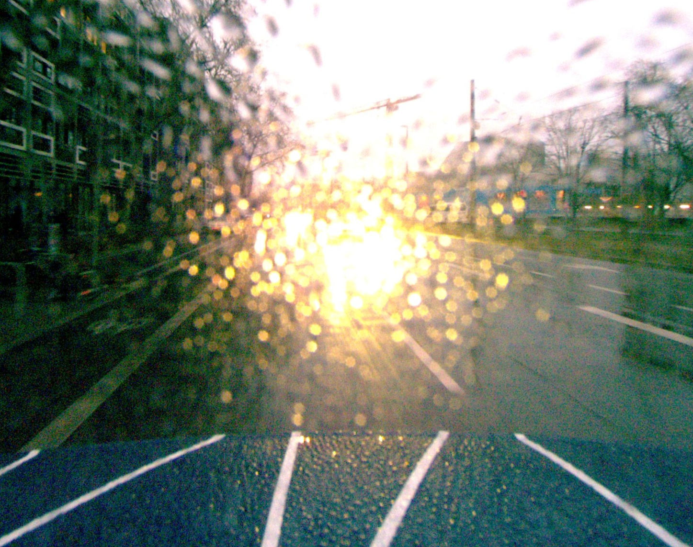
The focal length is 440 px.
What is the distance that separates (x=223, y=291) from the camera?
9.53 meters

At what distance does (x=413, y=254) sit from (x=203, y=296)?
972 cm

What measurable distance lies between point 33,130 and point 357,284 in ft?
72.1

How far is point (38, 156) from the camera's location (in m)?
21.9

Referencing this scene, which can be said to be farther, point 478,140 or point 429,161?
point 429,161

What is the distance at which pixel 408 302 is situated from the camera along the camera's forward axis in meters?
8.41

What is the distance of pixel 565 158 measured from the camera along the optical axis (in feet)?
198

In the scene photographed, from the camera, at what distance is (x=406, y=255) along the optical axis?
16.8 metres

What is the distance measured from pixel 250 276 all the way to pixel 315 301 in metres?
3.78

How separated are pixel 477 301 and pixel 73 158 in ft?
84.0

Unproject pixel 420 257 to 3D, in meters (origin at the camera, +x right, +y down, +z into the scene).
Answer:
(2.57, -0.64, 16.27)

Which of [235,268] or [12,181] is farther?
[12,181]

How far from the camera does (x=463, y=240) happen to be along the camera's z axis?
23.9m

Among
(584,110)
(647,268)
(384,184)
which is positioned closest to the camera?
(647,268)

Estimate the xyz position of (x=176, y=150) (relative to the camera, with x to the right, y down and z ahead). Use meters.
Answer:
(-16.12, -11.45, 38.39)

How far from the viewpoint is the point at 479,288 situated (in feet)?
32.1

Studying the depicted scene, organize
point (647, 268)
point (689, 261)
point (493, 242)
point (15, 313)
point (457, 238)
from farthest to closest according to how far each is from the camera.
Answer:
point (457, 238) → point (493, 242) → point (689, 261) → point (647, 268) → point (15, 313)

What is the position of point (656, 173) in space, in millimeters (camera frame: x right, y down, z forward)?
(35910, -12042, 54606)

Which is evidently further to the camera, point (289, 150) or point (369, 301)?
point (289, 150)

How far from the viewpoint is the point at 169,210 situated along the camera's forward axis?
41.5 m

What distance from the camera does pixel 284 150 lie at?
48.6 meters

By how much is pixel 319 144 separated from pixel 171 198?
1932 centimetres

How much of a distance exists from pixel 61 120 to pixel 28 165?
24.8 feet
